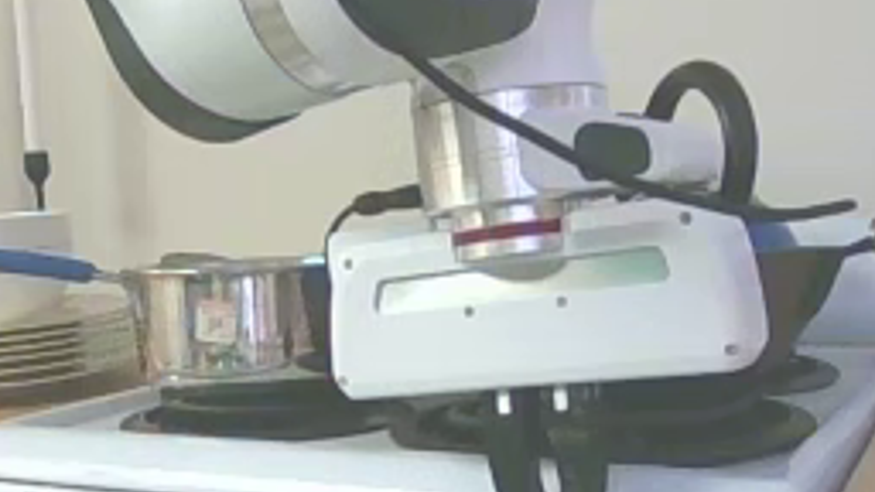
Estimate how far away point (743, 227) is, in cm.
55.8
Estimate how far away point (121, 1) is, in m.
0.556
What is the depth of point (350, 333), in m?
0.631
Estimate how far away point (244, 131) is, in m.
0.590
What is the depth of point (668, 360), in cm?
55.1
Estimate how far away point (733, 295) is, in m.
0.532
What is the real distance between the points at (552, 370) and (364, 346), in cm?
9.5
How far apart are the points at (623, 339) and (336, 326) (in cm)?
14.3
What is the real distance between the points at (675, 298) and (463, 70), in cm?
12.7
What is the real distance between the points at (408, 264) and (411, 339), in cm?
3.4
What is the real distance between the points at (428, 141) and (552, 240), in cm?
6.7
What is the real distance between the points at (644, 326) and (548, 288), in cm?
4.5
